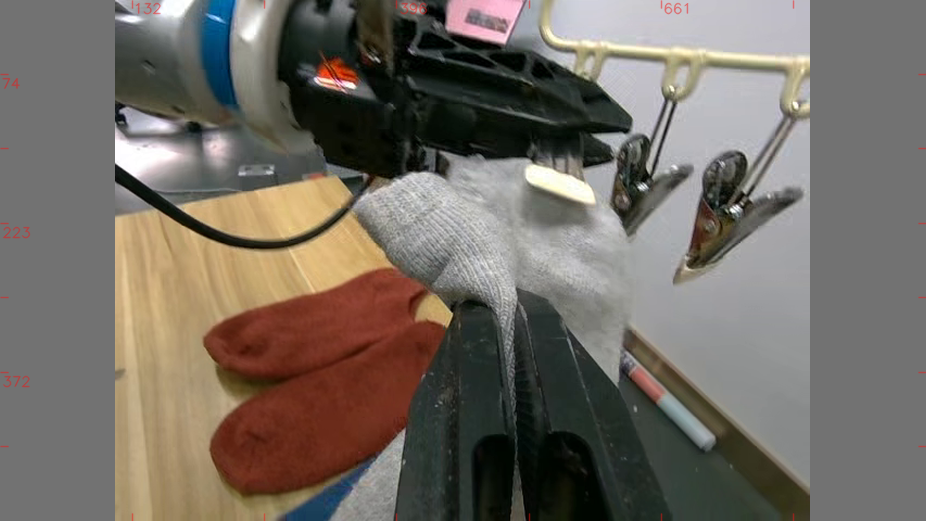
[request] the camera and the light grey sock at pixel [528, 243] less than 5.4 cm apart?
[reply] No
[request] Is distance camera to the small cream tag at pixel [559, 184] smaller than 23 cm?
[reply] Yes
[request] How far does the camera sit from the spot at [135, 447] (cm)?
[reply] Depth: 25.8 cm.
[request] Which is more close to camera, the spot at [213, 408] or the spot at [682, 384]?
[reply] The spot at [213, 408] is in front.
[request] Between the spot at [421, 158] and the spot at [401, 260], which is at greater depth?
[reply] I think the spot at [421, 158].
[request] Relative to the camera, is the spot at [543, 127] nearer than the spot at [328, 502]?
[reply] Yes
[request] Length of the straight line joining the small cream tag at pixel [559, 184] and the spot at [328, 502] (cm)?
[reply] ~22.3 cm
